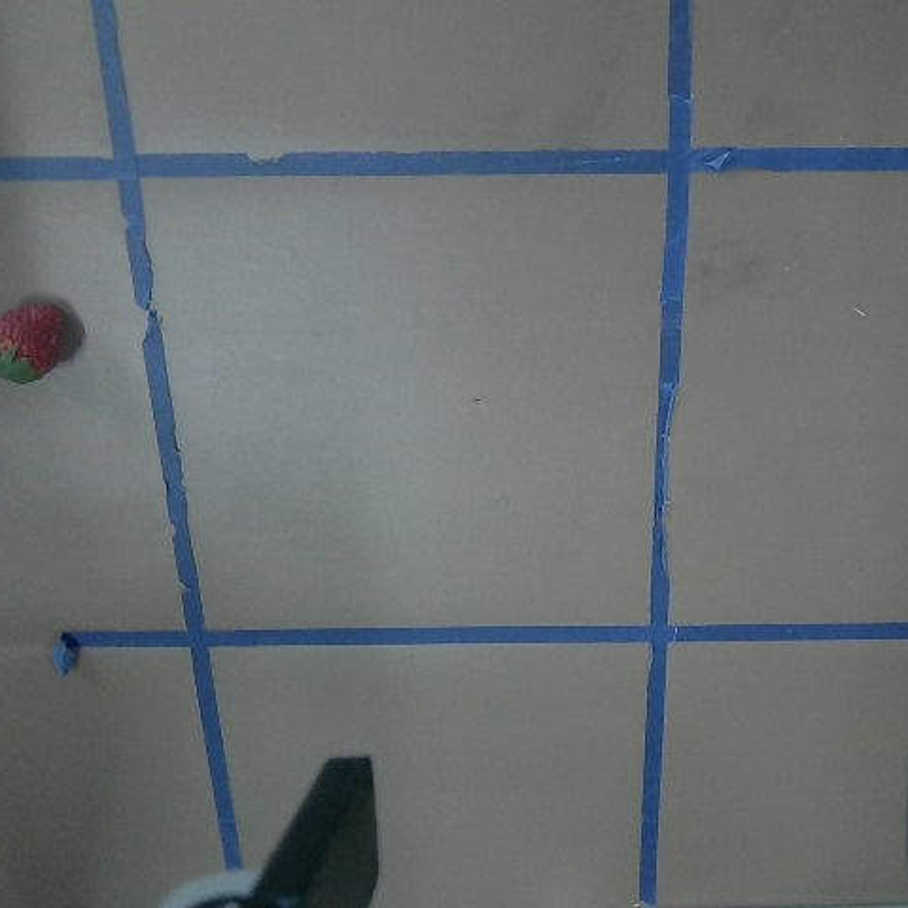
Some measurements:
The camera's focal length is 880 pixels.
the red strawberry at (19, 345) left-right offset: 25 cm to the left.
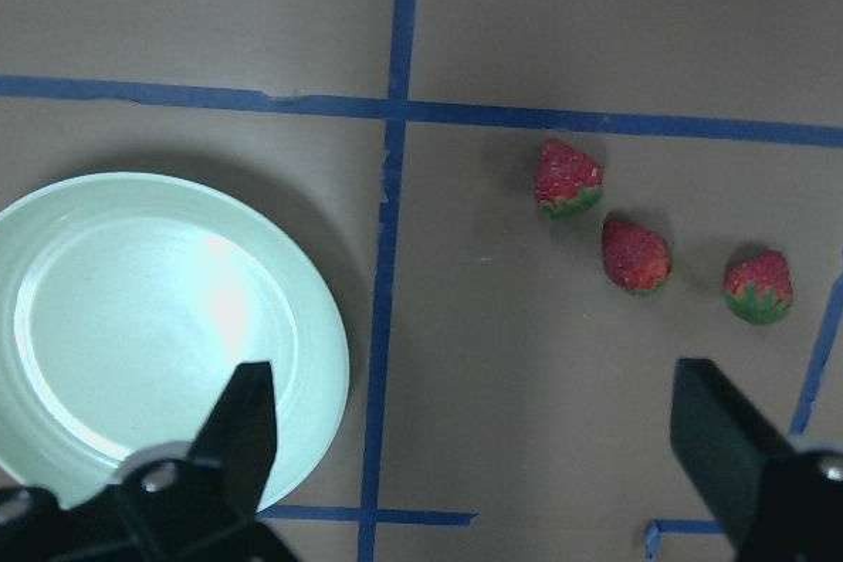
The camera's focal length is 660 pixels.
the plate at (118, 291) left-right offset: 17 cm to the left.
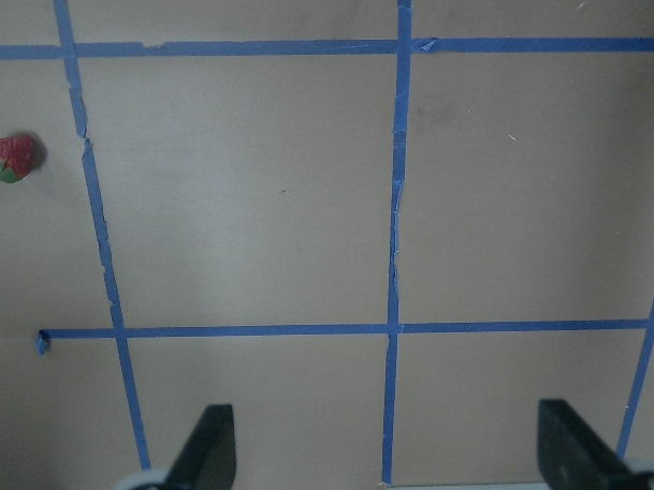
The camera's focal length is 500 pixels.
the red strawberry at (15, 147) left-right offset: 26 cm to the left.
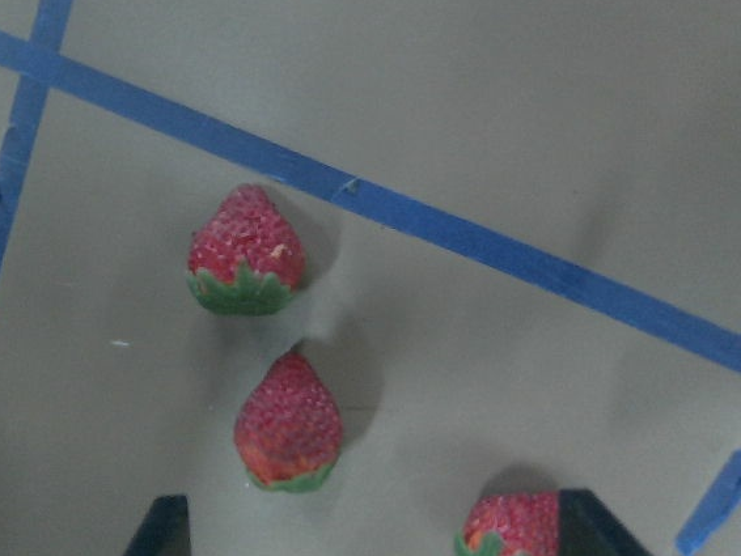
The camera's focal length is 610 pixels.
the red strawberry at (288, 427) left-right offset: 2 cm to the left.
